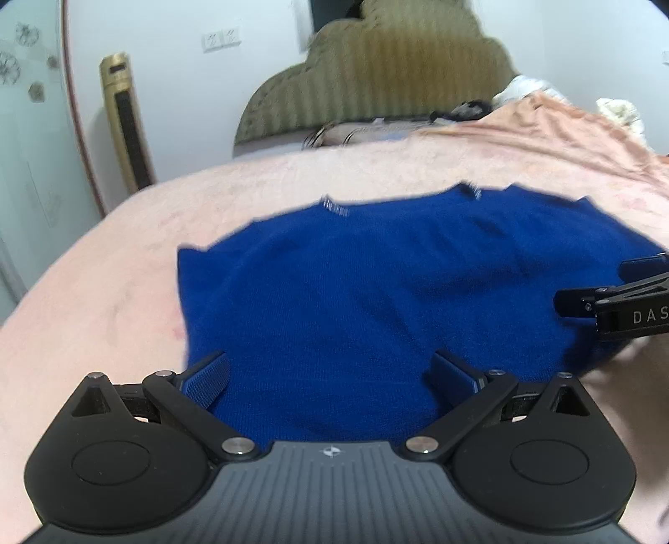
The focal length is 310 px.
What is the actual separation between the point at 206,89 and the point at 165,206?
1039 mm

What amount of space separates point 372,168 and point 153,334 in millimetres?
424

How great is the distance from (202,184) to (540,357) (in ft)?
1.998

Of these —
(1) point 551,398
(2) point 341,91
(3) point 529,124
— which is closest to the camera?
(1) point 551,398

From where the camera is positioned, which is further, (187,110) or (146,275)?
(187,110)

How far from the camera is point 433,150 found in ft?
1.950

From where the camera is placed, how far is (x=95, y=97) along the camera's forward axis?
0.950 meters

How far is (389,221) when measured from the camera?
11.05 inches

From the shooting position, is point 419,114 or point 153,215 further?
point 419,114

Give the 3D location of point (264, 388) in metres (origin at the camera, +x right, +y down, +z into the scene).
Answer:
(-0.035, 0.059, 0.151)

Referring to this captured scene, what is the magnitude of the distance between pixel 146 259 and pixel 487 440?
1.166ft

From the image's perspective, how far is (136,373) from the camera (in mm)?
170

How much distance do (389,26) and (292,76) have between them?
23.77 inches

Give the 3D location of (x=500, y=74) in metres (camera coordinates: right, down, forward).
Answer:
(1.132, -1.338, 1.506)

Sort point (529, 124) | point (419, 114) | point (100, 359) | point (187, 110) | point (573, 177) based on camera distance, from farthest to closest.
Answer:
point (419, 114) > point (187, 110) > point (529, 124) > point (573, 177) > point (100, 359)

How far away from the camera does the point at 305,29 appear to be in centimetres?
115.7

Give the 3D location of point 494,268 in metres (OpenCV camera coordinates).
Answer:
(0.120, -0.005, 0.205)

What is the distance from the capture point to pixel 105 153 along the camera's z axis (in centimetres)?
110.8

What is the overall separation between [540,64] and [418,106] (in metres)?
1.326

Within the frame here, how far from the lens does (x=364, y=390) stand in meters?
0.147

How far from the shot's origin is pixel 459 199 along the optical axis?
1.112 ft

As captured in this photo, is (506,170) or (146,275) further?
(506,170)

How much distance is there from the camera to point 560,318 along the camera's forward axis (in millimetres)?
161
